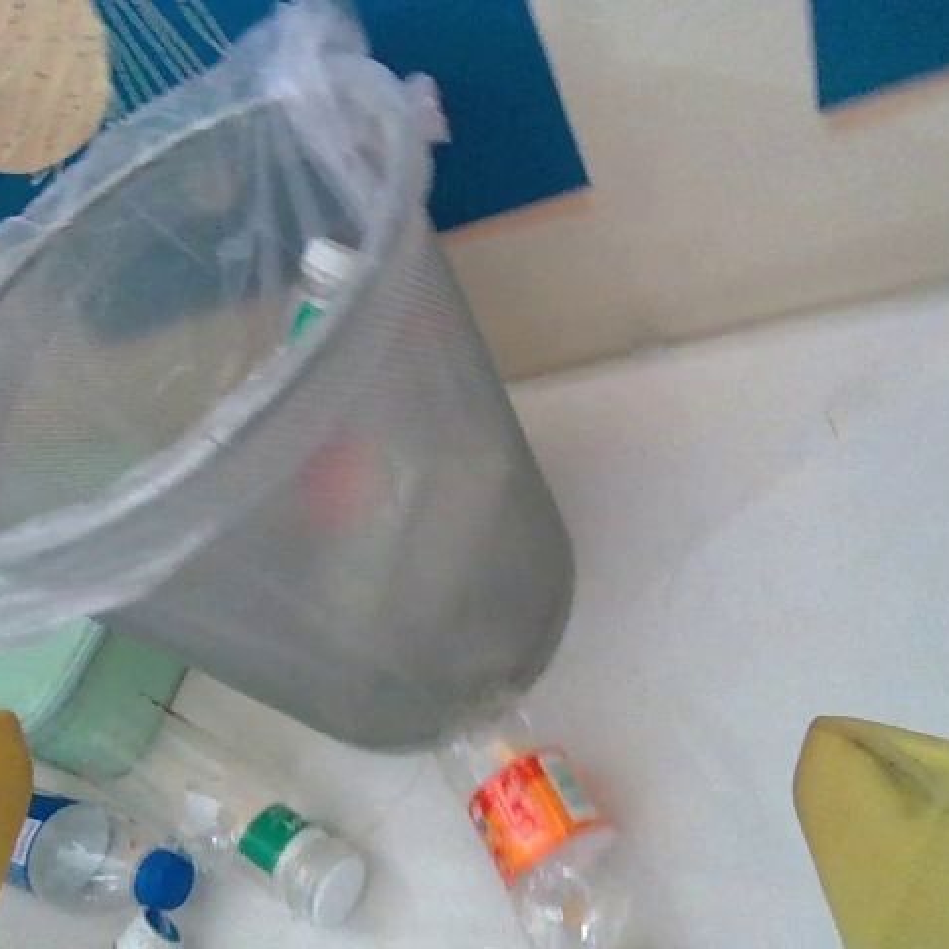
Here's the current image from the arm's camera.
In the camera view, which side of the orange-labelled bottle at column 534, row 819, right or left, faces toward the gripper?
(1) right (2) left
(2)

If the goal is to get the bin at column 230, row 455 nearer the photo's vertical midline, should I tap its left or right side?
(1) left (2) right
(1)

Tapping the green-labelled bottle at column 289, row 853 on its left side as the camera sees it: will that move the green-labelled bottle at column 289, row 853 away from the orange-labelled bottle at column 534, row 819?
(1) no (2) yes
(1)

